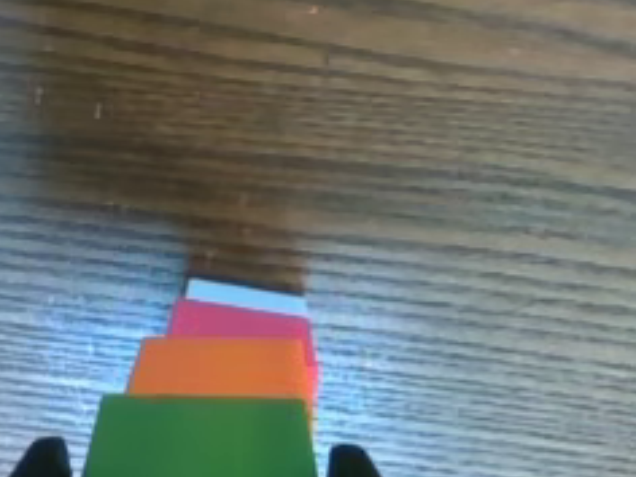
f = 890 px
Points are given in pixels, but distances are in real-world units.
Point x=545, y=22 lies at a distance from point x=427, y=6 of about 2.4 cm.
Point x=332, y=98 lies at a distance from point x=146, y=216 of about 4.6 cm.
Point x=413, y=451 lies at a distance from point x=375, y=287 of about 4.0 cm.
